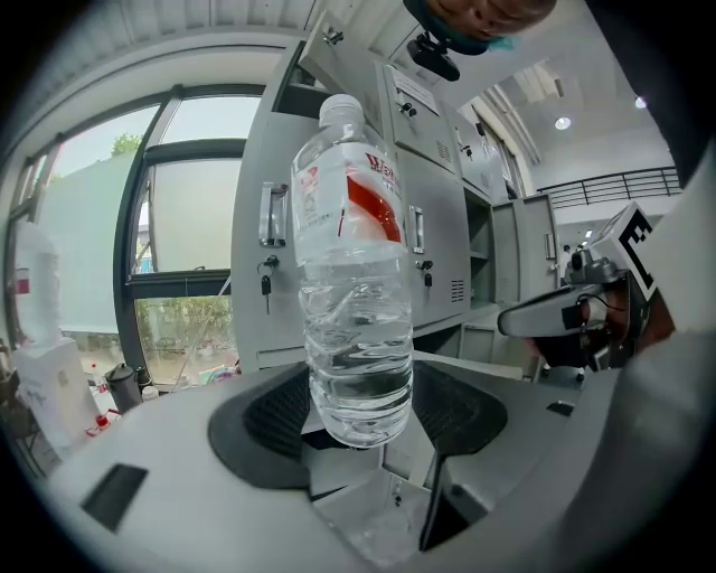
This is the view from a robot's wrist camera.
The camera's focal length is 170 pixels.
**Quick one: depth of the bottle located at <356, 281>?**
approx. 6.3cm

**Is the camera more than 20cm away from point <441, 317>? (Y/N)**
Y

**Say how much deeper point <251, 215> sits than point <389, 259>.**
approx. 16.4cm

